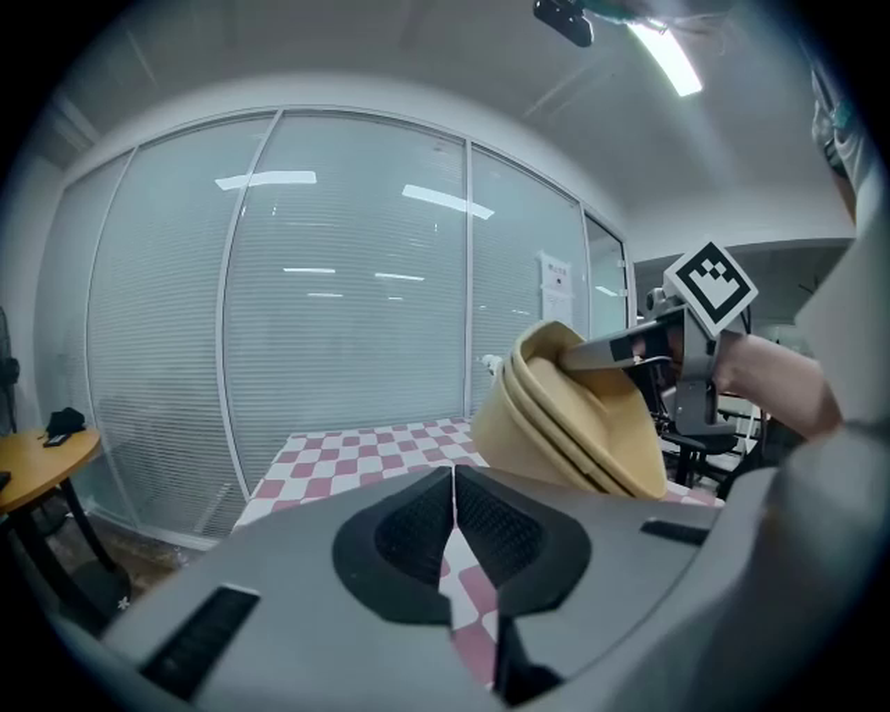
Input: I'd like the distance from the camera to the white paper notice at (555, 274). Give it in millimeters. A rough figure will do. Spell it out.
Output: One thousand two hundred sixty-three millimetres
